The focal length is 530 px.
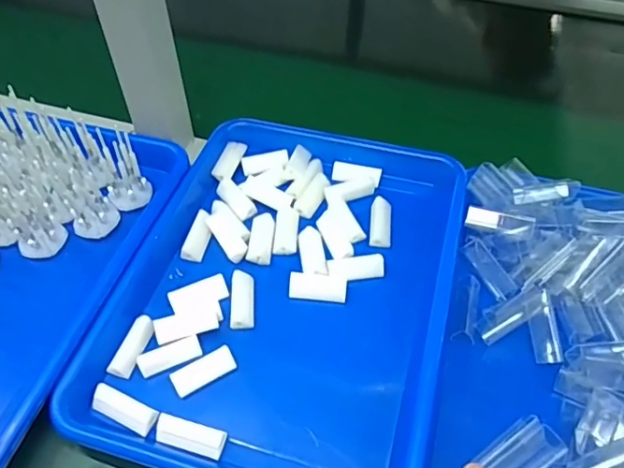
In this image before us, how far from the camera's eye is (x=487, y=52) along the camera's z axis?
150.5 cm

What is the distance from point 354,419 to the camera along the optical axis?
0.371 metres

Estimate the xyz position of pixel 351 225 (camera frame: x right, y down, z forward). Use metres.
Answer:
(0.035, -0.008, 0.471)

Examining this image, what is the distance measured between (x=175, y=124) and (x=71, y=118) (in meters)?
0.094

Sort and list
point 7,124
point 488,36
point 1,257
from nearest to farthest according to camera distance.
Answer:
point 1,257
point 7,124
point 488,36

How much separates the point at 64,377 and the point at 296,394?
162 millimetres

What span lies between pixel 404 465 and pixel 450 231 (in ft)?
0.636

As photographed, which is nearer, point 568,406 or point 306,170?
point 568,406

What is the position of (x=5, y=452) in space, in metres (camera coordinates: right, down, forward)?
(-0.193, 0.137, 0.329)

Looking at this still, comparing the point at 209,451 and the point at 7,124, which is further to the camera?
the point at 7,124

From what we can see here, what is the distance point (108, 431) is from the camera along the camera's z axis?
1.164ft

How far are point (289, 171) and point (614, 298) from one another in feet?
0.948

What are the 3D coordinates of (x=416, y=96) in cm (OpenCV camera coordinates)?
(16.0, -21.0, 81.7)

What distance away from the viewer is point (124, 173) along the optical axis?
46.8cm

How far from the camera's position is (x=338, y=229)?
18.40 inches

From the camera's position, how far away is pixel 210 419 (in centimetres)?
36.7

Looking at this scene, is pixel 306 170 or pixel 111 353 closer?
pixel 111 353

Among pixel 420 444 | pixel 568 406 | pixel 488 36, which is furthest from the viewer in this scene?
pixel 488 36

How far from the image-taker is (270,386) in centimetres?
38.3

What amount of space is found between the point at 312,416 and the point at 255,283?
4.59 inches

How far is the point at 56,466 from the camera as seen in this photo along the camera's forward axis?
35.2 cm

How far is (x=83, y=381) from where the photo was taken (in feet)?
1.211

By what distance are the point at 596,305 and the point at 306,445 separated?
0.244 m
